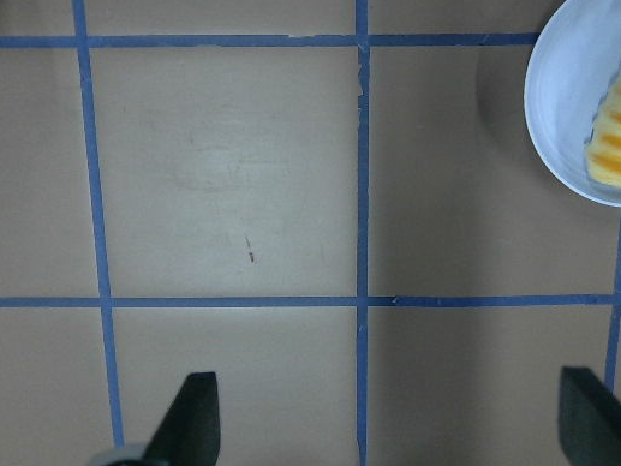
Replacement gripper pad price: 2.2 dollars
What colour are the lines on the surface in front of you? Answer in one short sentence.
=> The lines are blue.
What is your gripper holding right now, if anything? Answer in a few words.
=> Nothing, it's empty.
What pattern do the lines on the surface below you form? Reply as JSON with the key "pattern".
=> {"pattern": "grid"}
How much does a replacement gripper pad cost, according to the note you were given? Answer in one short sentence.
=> A replacement gripper pad costs 2.2 dollars.
tool tip to the plate @ <555, 83>, distance please
Tell me briefly.
=> Close to 15.2 in.
